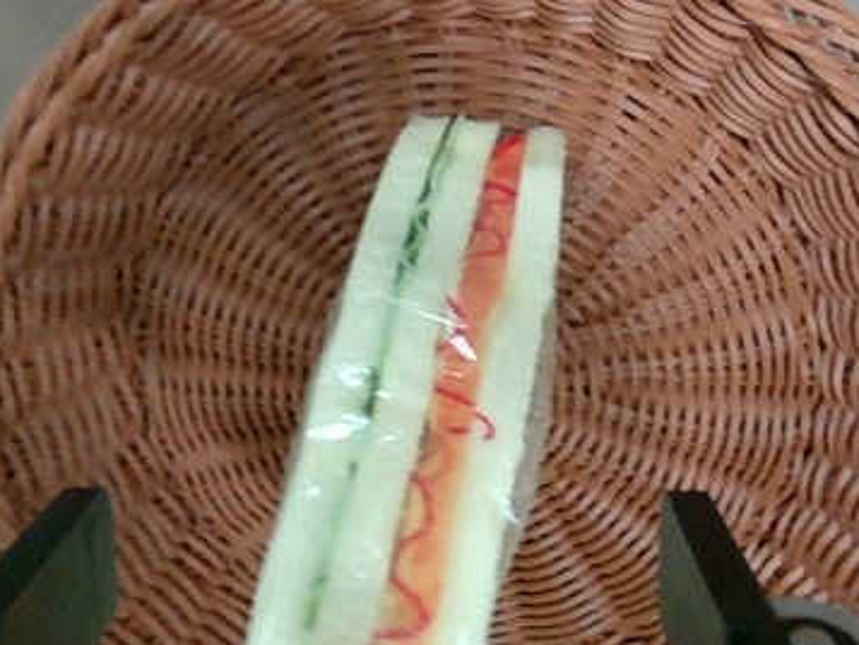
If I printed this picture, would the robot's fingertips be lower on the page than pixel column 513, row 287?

Yes.

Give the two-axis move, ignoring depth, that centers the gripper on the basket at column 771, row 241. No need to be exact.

Right: 4 in and up: 1 in.

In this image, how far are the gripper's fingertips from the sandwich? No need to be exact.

Approx. 2 in.

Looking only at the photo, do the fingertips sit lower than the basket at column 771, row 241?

Yes.

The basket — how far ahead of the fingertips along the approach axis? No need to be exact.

Approx. 5 in.

